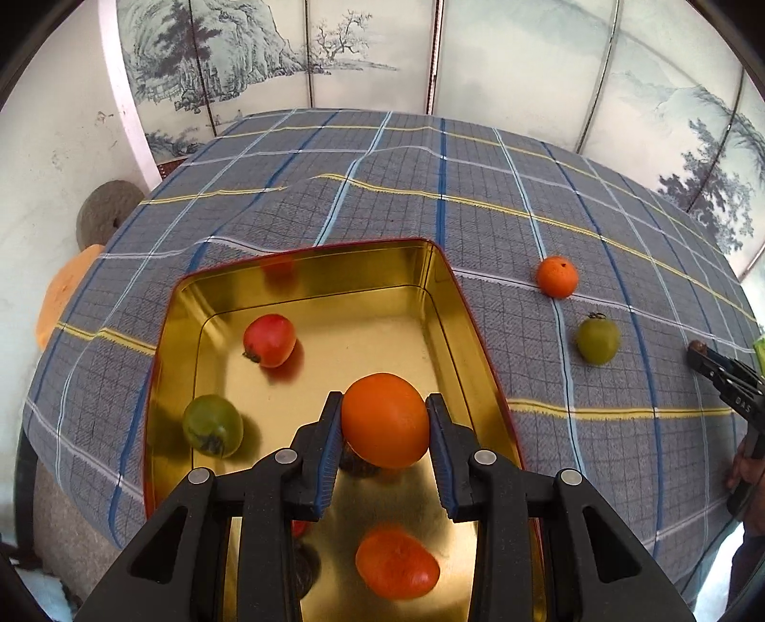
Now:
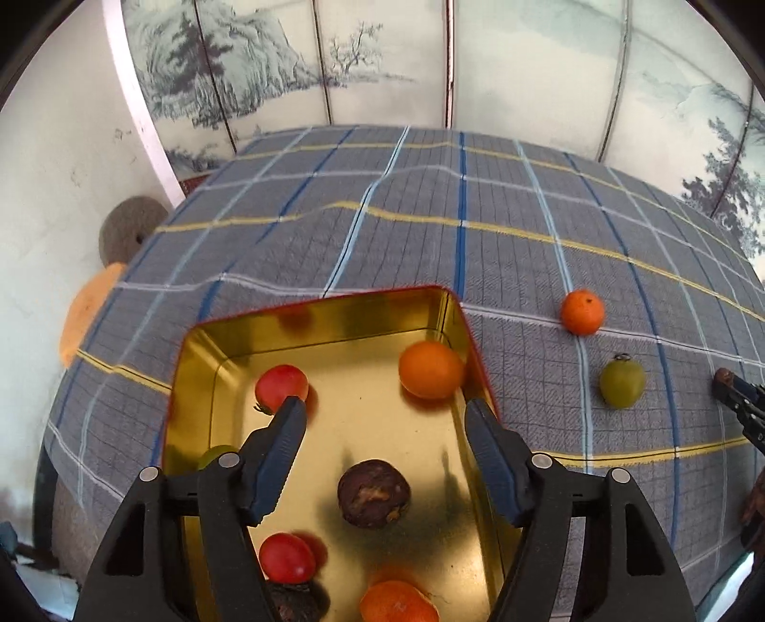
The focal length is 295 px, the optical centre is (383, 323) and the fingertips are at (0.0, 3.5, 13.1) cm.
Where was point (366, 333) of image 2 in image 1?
[352, 288]
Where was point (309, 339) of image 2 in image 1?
[296, 294]
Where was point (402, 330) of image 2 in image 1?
[386, 286]
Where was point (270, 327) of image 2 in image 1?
[260, 279]
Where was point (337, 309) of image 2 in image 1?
[325, 261]
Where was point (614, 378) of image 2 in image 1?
[590, 333]
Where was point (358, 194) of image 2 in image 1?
[343, 168]
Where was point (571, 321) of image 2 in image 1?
[547, 283]
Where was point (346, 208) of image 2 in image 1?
[332, 179]
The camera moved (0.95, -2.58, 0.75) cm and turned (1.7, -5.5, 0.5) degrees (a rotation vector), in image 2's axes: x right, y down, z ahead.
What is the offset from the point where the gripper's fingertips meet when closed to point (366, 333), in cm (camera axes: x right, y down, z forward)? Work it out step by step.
Same point in image 1: (352, 288)
Lens distortion: small
Without the rotation = (352, 288) rotated by (-1.7, 5.5, -0.5) degrees = (380, 297)
Disparity in y = 297 - 333 = -36 px
Pixels from centre = 297 - 323 = -26 px
Depth = (focal length * move down - pixels from centre * move ahead) / disparity = (295 * (-2.58) - (-26) * 0.75) / (-36) = (-761.1 - (-19.5)) / (-36) = -741.6 / (-36) = 20.6 cm
Right of the camera = (x - centre x) * depth / focal length = (366 - 383) * 20.6 / 295 = -1.2 cm
Down from the camera = (y - centre y) * depth / focal length = (333 - 323) * 20.6 / 295 = 0.7 cm
Offset = (right, down, depth) - fingertips = (-1.2, 0.7, 20.6) - (0.0, 3.5, 13.1) = (-1.2, -2.8, 7.5) cm
Between the fingers? no
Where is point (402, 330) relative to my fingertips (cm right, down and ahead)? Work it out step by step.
Same point in image 1: (386, 286)
Lens distortion: small
Without the rotation = (386, 286) rotated by (-1.7, 5.5, -0.5) degrees = (414, 295)
Disparity in y = 295 - 330 = -35 px
Pixels from centre = 295 - 323 = -28 px
Depth = (focal length * move down - pixels from centre * move ahead) / disparity = (295 * (-2.58) - (-28) * 0.75) / (-35) = (-761.1 - (-21)) / (-35) = -740.1 / (-35) = 21.1 cm
Right of the camera = (x - centre x) * depth / focal length = (402 - 383) * 21.1 / 295 = 1.4 cm
Down from the camera = (y - centre y) * depth / focal length = (330 - 323) * 21.1 / 295 = 0.5 cm
Offset = (right, down, depth) - fingertips = (1.4, 0.5, 21.1) - (0.0, 3.5, 13.1) = (1.4, -3.0, 8.0) cm
Between the fingers? no
